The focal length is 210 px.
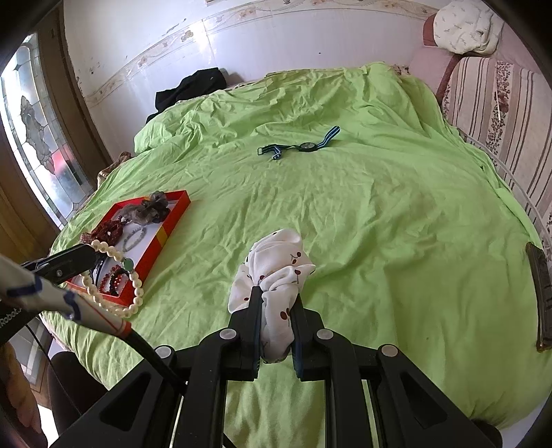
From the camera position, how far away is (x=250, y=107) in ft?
1.84

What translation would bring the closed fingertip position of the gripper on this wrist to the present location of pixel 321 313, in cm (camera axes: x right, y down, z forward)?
(5.0, 4.3, 7.9)

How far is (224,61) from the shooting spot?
682 mm

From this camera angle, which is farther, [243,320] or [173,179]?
[173,179]

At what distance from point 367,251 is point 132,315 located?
34.1cm

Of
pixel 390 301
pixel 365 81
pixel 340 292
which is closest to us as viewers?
pixel 390 301

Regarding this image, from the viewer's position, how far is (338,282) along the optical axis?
23.1 cm

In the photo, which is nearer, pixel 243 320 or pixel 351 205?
pixel 243 320

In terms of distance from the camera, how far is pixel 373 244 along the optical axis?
0.25 meters

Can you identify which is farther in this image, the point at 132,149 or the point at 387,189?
the point at 132,149

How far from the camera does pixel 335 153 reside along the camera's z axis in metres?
0.45

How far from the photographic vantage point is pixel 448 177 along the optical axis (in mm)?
294

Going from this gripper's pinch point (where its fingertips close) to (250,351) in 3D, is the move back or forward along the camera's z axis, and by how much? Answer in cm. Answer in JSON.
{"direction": "back", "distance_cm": 6.1}

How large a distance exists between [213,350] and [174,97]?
96.8cm

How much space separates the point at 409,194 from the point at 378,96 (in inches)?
12.97

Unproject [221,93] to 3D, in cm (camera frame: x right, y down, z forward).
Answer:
(-17.5, -49.6, 59.3)

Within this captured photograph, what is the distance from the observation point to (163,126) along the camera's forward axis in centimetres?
66.2

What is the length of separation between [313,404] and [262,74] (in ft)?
3.41

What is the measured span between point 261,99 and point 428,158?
49.0 cm

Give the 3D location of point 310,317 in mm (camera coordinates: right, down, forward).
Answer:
(17, 35, 88)

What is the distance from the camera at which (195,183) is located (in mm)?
490

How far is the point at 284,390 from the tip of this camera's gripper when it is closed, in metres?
0.11

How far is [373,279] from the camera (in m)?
0.22

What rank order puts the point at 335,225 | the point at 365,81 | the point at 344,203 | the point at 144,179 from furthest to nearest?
the point at 144,179, the point at 365,81, the point at 344,203, the point at 335,225

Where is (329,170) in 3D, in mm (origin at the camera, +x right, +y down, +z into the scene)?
(116, -138, 406)

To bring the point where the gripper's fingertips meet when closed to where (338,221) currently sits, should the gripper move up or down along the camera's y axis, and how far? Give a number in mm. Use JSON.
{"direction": "up", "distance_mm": 61}

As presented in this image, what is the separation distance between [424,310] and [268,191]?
1.067 feet
